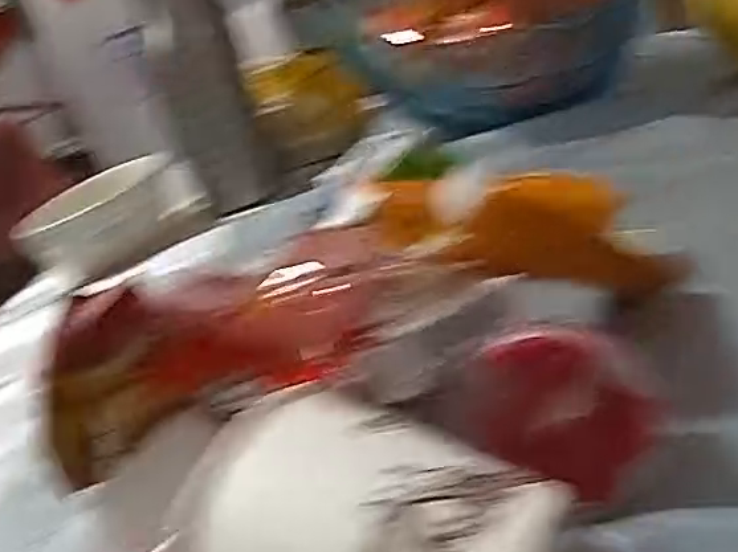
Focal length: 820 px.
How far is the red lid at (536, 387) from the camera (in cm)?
20.0
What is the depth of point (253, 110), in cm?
52.7
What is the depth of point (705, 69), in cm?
51.3
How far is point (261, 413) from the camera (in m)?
0.184
